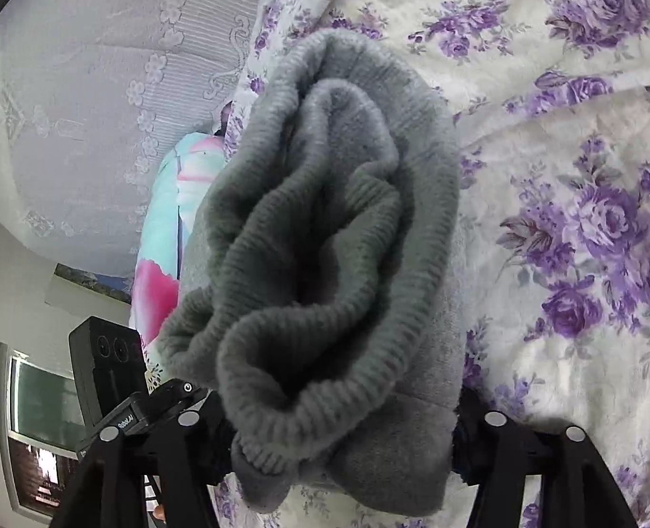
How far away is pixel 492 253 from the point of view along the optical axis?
106 mm

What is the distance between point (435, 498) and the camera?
6.7 centimetres

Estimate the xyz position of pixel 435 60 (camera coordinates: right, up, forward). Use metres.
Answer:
(0.062, 0.123, 0.135)

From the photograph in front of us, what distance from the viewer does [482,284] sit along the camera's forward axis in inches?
4.22

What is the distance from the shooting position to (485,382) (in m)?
0.09

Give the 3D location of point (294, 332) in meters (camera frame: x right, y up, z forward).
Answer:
(-0.007, -0.016, 0.067)

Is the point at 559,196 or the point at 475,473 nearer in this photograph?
the point at 475,473

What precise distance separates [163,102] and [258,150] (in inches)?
17.08

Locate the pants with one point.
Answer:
[343, 228]

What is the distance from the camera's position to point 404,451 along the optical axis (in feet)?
0.23

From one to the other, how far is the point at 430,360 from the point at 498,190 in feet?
0.27

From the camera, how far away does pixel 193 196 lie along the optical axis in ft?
1.29

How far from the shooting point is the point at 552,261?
85 millimetres

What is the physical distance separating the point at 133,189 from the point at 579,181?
2.425 feet

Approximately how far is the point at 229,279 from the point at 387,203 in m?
0.05

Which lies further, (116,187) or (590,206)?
(116,187)

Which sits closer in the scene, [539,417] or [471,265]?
[539,417]

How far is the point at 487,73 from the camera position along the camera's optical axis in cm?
11.6
